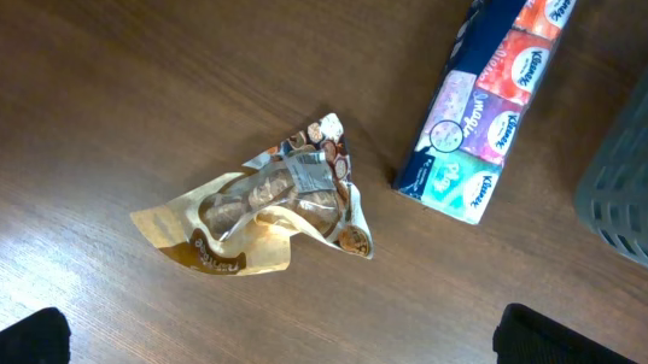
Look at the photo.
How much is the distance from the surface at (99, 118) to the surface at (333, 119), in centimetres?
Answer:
approximately 24.0 cm
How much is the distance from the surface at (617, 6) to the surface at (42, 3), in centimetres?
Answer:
approximately 56.2 cm
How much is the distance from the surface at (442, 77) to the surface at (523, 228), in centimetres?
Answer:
approximately 16.9 cm
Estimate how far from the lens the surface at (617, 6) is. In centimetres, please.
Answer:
approximately 38.4 cm
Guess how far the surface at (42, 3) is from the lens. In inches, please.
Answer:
approximately 15.2 in
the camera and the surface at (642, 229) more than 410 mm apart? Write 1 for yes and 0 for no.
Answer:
0
